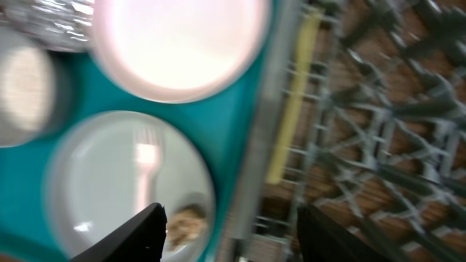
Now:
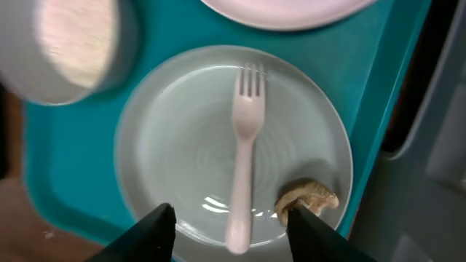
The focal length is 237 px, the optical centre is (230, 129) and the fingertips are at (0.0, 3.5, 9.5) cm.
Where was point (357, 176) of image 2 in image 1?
[219, 202]
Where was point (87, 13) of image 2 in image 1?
[35, 79]
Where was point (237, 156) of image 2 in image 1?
[142, 188]
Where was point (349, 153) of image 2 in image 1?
[212, 188]
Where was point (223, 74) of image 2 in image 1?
[130, 130]
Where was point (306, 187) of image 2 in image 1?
[183, 213]
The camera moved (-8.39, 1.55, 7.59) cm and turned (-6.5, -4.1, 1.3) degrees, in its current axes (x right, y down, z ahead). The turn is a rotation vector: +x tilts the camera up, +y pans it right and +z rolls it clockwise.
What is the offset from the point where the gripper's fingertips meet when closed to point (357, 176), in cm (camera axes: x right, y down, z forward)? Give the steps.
Match in image 1: (219, 202)
Lens distortion: small
With the camera's turn undone = (219, 202) rotated by (6.5, 4.1, -1.3) degrees = (237, 173)
Shift in x = 237 - 357 = -120 px
Pixels from centre = 237 - 230 = 7 px
Depth = (focal length * move right - pixels from centre * move ahead) / shift = (237 * (-8.39) - 7 * 7.59) / (-120) = (-1988.43 - 53.13) / (-120) = -2041.56 / (-120) = 17.0 cm
Right of the camera = (x - centre x) * depth / focal length = (357 - 230) * 17.0 / 237 = 9.1 cm
Down from the camera = (y - centre y) * depth / focal length = (176 - 129) * 17.0 / 237 = 3.4 cm
Offset = (right, down, depth) - fingertips = (9.1, 3.4, 17.0) - (0.0, 3.5, 9.5) = (9.1, -0.1, 7.5) cm
Between the fingers? no
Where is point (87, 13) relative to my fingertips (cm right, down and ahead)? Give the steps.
Match in image 1: (35, 79)
Lens distortion: small
With the camera's turn undone = (35, 79) rotated by (6.5, 4.1, -1.3) degrees = (56, 58)
Shift in y = 58 - 13 = 45 px
Pixels from centre = 58 - 129 = -71 px
Depth = (focal length * move down - pixels from centre * move ahead) / shift = (237 * 1.55 - (-71) * 7.59) / 45 = (367.35 - (-538.89)) / 45 = 906.24 / 45 = 20.1 cm
Right of the camera ≈ -12.3 cm
Down from the camera ≈ -10.0 cm
Offset = (right, down, depth) - fingertips = (-12.3, -10.0, 20.1) - (0.0, 3.5, 9.5) = (-12.3, -13.5, 10.6) cm
Between the fingers? no
